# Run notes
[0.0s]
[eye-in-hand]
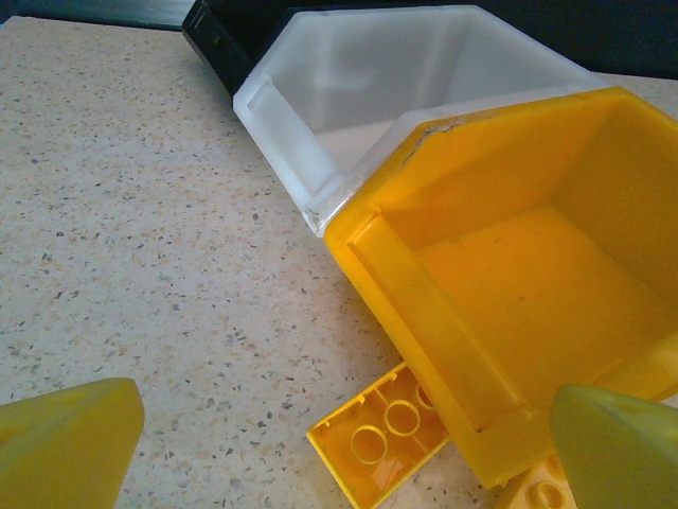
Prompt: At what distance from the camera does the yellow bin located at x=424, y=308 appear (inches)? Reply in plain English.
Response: The depth is 6.2 inches.

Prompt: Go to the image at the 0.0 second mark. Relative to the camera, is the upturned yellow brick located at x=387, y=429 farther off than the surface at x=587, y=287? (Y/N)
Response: N.

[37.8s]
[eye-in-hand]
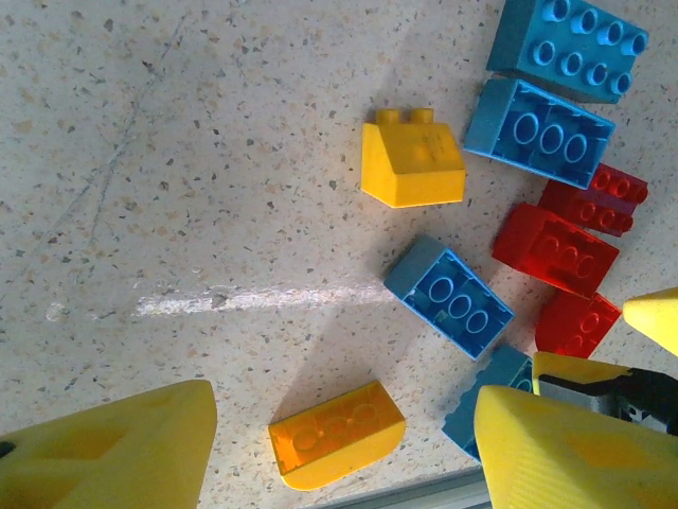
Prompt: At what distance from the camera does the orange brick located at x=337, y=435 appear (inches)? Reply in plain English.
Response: Roughly 7.8 inches from the viewpoint.

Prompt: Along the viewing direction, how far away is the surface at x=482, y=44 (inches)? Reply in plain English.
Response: Roughly 7.0 inches.

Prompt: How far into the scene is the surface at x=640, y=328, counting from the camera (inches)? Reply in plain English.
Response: 9.5 inches or so.

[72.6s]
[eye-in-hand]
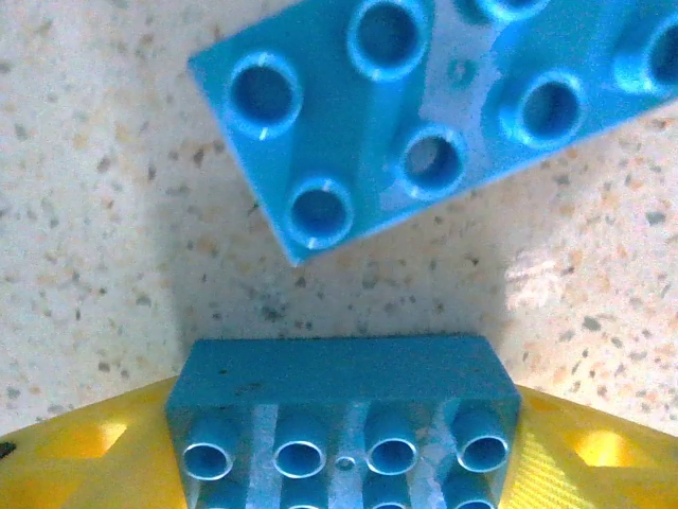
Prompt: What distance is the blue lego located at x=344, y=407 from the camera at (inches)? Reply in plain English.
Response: Roughly 2.8 inches from the viewpoint.

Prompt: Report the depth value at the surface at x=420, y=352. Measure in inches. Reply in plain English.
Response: I'd say 3.3 inches.

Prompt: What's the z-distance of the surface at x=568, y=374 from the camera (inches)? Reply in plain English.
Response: I'd say 3.9 inches.

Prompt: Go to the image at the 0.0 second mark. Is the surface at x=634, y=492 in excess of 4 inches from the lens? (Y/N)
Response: N.

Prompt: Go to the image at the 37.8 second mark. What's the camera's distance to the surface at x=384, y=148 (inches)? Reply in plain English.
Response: Roughly 6.1 inches from the viewpoint.

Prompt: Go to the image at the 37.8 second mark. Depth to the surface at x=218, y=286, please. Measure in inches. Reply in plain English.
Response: Its depth is about 6.9 inches.

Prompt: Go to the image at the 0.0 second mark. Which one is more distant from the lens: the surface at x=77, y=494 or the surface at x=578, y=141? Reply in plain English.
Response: Looks like the surface at x=578, y=141.

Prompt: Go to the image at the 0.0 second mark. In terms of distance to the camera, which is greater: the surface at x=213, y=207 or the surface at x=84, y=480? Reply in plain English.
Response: The farther one is the surface at x=213, y=207.

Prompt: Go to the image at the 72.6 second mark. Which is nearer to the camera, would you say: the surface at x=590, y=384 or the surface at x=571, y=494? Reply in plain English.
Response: The surface at x=571, y=494 is nearer the lens.

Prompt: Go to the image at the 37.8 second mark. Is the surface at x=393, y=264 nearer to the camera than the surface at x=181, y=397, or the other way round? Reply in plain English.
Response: Pretty sure it's the surface at x=181, y=397.

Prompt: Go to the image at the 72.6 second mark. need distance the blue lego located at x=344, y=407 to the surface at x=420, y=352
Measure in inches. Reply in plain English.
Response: About 0.8 inches.

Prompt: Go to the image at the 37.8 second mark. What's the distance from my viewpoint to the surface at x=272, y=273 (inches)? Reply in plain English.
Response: The surface at x=272, y=273 sits about 7.2 inches away.

